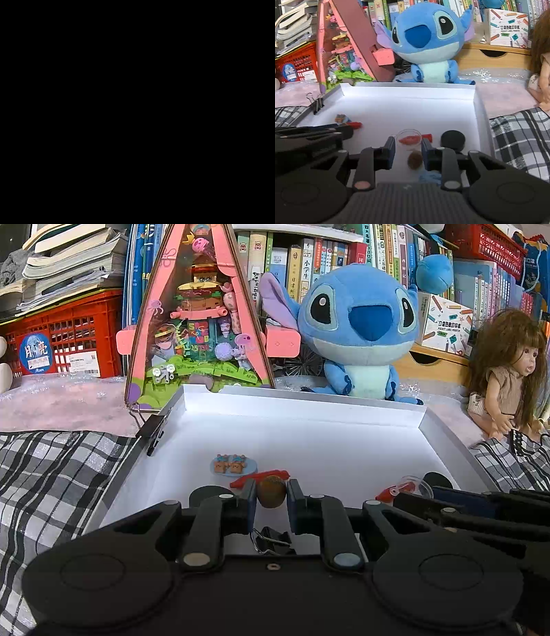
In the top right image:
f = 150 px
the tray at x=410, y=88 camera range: 29 centimeters
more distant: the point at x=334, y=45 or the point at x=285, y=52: The point at x=285, y=52
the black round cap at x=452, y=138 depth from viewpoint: 20 centimeters
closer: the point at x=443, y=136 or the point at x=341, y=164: The point at x=341, y=164
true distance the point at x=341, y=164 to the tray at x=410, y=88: 23 centimeters
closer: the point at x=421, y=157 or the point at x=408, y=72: The point at x=421, y=157
